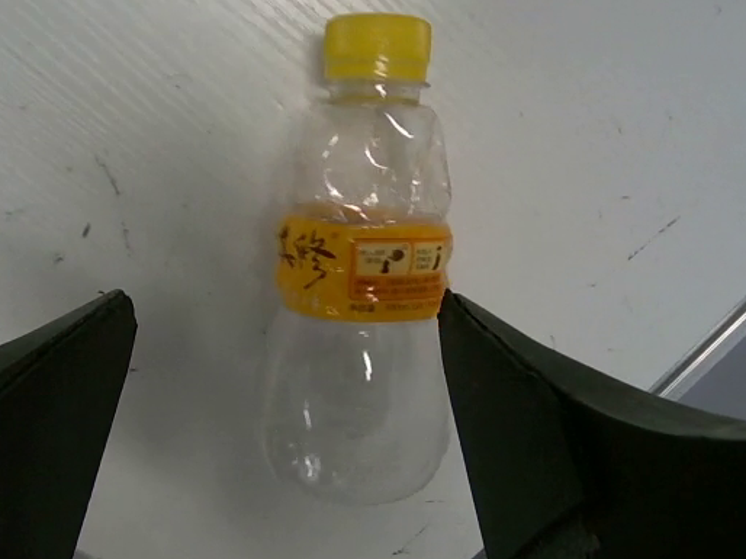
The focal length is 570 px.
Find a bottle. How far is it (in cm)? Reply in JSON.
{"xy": [356, 392], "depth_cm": 23.1}
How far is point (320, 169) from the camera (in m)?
0.196
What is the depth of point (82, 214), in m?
0.200
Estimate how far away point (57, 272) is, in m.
0.205
